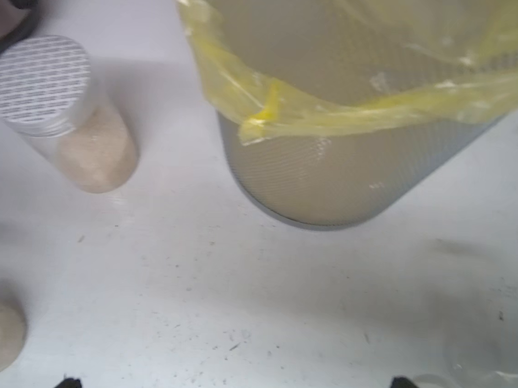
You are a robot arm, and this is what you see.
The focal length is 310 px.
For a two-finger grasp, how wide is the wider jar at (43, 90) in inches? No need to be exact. 3 inches
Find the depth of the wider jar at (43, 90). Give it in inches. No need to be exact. 9 inches
